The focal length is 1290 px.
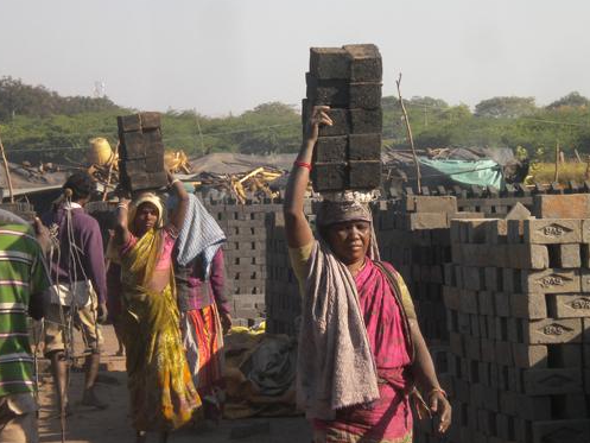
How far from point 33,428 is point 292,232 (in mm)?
1216

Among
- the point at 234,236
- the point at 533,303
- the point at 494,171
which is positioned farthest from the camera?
the point at 494,171

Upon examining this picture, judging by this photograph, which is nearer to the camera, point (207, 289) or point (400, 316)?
point (400, 316)

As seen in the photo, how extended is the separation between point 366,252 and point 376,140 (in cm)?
82

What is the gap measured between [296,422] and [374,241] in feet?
16.8

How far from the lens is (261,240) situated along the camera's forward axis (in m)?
17.4

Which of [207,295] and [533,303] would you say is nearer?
[533,303]

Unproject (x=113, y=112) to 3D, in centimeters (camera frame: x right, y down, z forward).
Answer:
(-832, -500, 5918)

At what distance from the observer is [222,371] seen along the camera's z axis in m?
9.87

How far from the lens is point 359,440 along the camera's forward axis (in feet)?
15.7

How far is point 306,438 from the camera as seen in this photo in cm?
951

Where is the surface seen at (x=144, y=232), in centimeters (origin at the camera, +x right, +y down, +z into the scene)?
(-100, 7, 860)

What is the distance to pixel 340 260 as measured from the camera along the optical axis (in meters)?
4.84

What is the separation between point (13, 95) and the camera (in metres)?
66.5

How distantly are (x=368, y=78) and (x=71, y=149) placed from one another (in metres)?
40.3

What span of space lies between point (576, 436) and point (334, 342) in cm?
246

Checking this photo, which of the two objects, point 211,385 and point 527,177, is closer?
point 211,385

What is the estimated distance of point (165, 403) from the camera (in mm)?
8547

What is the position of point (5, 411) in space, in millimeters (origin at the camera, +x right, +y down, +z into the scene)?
(-1055, 692, 4708)

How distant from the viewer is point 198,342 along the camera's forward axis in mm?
9616

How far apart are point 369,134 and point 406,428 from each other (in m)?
1.34

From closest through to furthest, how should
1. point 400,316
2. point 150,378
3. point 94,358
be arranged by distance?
1. point 400,316
2. point 150,378
3. point 94,358

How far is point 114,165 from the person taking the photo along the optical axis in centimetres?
2709
